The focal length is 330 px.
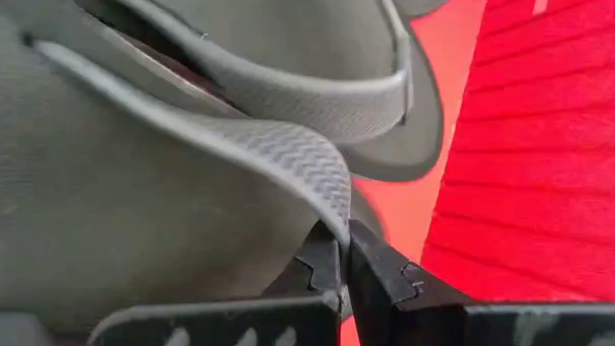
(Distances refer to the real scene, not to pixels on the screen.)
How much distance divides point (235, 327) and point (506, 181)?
288 millimetres

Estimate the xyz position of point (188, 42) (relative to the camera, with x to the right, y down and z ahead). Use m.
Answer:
(-0.040, -0.044, 0.111)

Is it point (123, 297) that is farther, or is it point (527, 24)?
point (527, 24)

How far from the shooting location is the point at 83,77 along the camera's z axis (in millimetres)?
105

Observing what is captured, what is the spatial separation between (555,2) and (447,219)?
20.9 centimetres

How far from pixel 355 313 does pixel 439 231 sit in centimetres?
24.2

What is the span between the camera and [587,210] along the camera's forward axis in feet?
0.70

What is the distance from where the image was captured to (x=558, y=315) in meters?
0.04

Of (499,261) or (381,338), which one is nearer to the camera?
(381,338)

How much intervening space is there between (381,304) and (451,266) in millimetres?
250

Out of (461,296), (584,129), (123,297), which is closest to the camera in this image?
(461,296)

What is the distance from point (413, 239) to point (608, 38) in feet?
0.69

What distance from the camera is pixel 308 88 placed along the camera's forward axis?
0.12m

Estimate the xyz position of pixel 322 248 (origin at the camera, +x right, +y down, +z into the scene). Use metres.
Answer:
(0.004, 0.019, 0.081)

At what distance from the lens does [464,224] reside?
28.7 cm

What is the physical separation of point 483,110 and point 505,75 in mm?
35

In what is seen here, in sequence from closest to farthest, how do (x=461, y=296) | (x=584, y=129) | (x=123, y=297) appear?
1. (x=461, y=296)
2. (x=123, y=297)
3. (x=584, y=129)

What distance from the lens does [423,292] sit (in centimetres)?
6.0

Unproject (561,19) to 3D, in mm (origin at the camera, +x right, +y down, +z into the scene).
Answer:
(212, -128, 268)

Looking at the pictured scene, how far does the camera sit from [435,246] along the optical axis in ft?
0.99

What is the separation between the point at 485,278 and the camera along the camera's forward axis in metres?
0.26

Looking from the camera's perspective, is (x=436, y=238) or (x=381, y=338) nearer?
(x=381, y=338)

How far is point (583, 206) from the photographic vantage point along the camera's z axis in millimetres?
216
